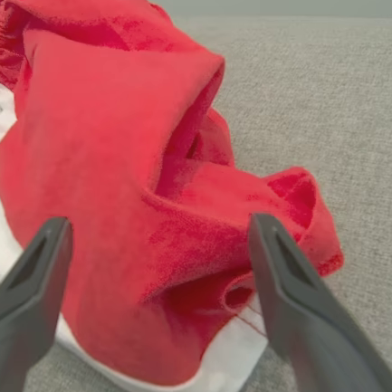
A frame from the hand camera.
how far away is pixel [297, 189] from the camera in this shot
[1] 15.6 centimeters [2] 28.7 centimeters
[1] 15.6 centimeters
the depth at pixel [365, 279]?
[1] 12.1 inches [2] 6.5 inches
[2] 6.5 inches
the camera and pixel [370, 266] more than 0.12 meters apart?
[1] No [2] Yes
[2] Yes
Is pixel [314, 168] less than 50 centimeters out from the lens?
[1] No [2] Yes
[2] Yes
